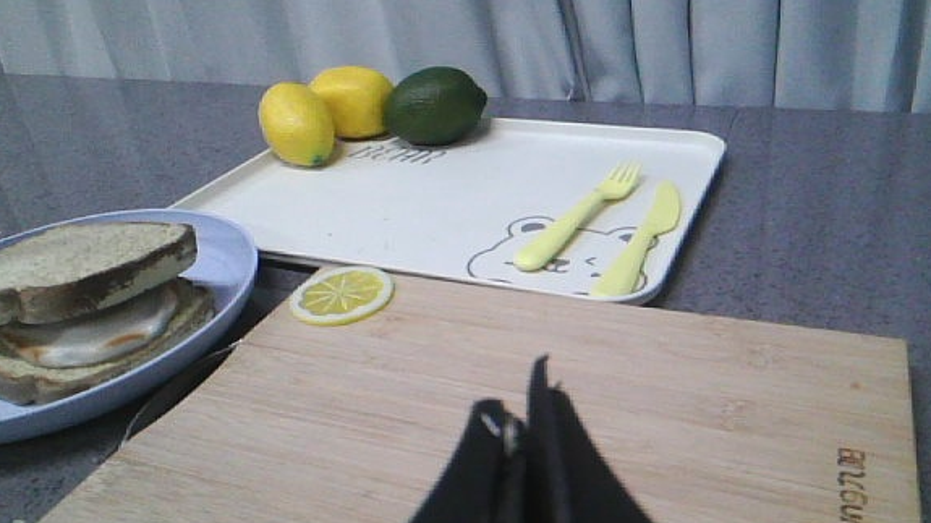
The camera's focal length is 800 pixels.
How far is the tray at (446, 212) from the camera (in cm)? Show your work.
True span: about 37.2 cm
Edge pixels: (206, 185), (690, 218)
Span in the image = sqrt((690 - 206)^2 + (218 - 185)^2) = 485 px
Distance = focal length * true span / span in the image = 800 * 37.2 / 485 = 61.4 cm
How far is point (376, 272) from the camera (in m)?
0.47
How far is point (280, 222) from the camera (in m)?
0.58
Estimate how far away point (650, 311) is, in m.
0.42
